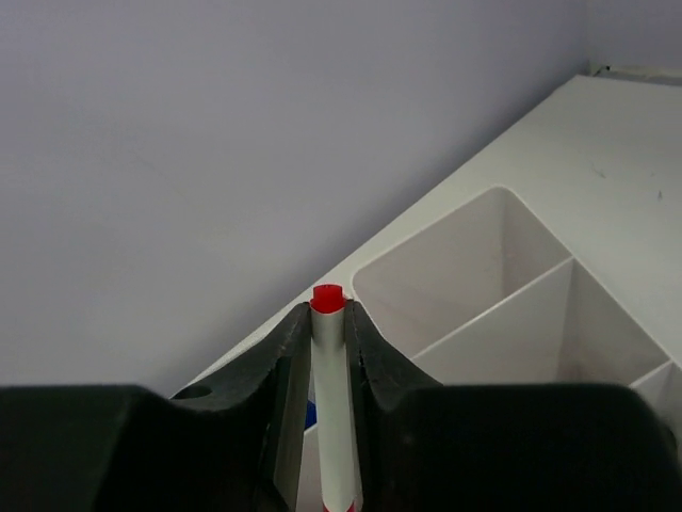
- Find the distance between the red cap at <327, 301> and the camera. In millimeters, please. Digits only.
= 138
